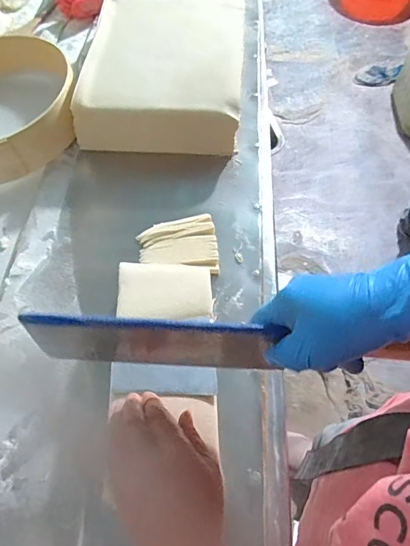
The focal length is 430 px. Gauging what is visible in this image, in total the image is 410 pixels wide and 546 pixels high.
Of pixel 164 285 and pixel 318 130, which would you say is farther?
pixel 318 130

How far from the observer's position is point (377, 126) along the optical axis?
2.103 m

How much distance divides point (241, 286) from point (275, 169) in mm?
1398

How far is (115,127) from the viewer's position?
673 mm

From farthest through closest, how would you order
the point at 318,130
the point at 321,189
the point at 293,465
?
the point at 318,130
the point at 321,189
the point at 293,465

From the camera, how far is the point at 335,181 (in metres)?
1.867

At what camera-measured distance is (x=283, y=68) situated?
2.269 metres

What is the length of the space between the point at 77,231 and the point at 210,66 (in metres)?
0.334

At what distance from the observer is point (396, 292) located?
0.293 metres

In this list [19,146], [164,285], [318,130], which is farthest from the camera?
[318,130]

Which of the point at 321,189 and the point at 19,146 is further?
the point at 321,189

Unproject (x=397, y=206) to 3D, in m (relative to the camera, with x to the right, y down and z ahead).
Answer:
(0.787, -0.274, 1.769)

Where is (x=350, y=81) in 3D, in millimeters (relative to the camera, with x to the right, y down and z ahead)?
(772, -1014, 2266)

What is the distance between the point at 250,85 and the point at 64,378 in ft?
1.947

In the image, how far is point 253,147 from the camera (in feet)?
2.364

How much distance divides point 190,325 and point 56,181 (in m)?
0.472

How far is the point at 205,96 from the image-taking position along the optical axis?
652mm

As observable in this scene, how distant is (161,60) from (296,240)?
111.4cm

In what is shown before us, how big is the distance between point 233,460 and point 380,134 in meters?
1.981

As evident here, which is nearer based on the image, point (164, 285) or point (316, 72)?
point (164, 285)

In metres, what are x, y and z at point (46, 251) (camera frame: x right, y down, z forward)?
(-0.226, -0.031, 0.619)

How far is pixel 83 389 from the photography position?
1.730 ft

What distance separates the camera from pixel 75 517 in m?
0.463
